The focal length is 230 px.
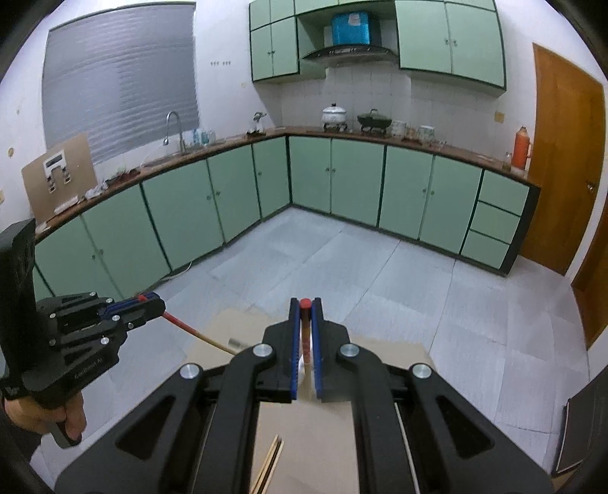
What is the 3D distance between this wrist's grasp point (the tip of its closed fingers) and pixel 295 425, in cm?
40.9

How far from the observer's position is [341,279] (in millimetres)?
1505

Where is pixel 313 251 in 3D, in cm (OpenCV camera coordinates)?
(6.1, 1.7, 176.9)

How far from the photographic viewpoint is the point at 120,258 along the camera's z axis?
1152mm

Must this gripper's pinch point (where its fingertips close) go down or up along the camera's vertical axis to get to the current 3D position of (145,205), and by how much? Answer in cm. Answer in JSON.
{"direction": "up", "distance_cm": 31.2}

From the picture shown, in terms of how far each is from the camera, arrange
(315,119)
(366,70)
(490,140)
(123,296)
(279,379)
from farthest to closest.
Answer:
(315,119)
(366,70)
(490,140)
(123,296)
(279,379)

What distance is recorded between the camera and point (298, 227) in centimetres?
207.5

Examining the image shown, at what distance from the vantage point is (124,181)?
1.061m

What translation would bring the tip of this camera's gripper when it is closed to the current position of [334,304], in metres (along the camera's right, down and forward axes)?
(0.170, 0.285, 1.202)

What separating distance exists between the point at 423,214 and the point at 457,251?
40.6 cm

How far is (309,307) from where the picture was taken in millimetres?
120

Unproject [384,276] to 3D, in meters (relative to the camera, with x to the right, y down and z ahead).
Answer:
(0.532, 0.181, 1.502)

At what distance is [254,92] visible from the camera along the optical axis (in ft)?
6.909

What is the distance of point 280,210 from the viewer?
7.788ft

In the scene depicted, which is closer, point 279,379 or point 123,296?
point 279,379

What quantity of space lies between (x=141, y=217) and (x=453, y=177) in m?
2.079

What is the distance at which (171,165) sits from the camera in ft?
4.111

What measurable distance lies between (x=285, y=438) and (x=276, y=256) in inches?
56.74

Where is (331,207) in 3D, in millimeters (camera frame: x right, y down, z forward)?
(240, -388, 2137)

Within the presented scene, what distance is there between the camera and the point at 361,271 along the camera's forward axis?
156.0 cm

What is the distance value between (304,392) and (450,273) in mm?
1483

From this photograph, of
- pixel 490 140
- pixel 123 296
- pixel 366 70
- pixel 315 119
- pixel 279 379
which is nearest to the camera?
pixel 279 379

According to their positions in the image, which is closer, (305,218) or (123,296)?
(123,296)

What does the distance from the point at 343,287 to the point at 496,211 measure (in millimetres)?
1220

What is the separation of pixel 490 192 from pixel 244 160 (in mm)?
1851

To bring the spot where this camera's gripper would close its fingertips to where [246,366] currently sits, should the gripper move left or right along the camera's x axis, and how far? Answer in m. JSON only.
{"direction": "left", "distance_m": 0.021}

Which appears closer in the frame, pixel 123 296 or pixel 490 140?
pixel 123 296
